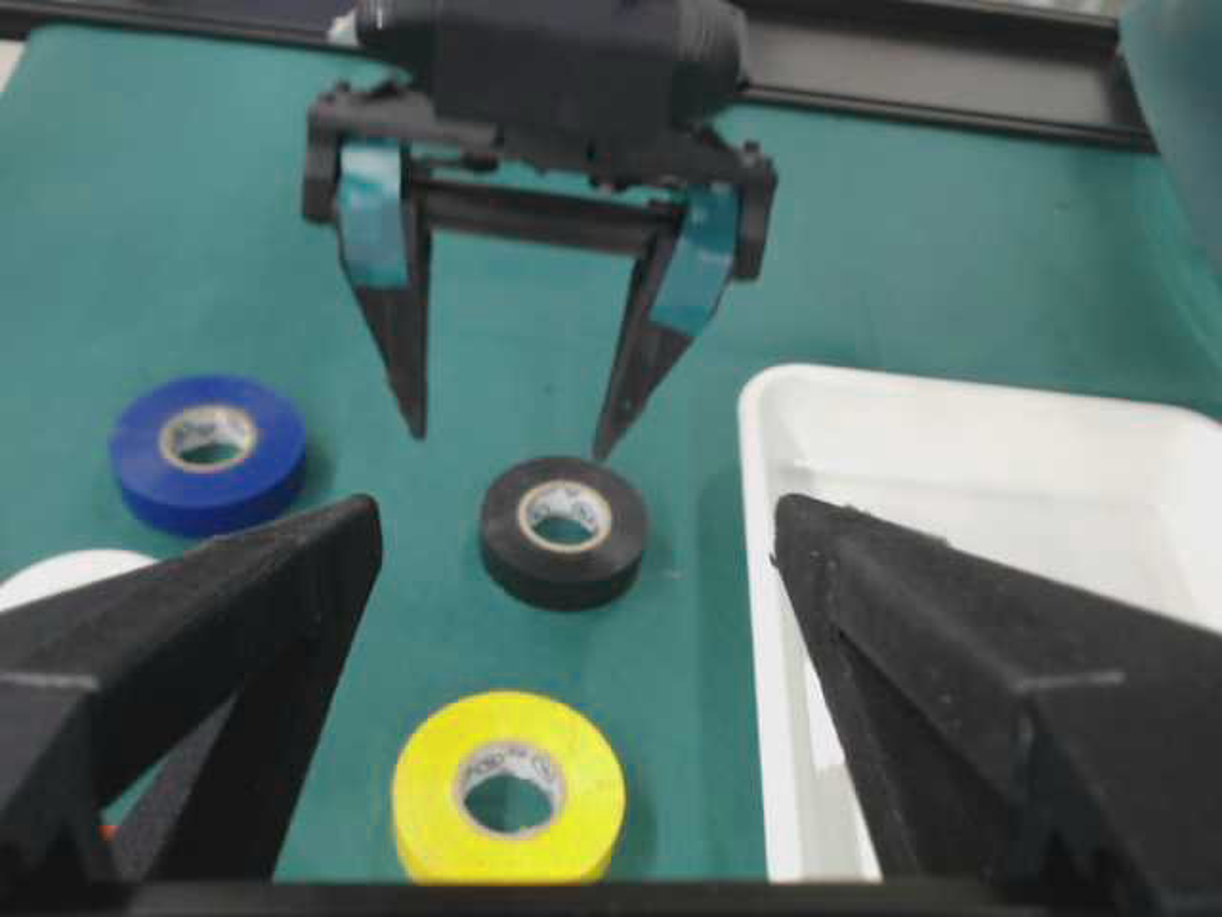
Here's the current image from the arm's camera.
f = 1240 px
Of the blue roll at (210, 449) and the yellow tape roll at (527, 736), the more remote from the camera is the blue roll.
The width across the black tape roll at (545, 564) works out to 62 mm.
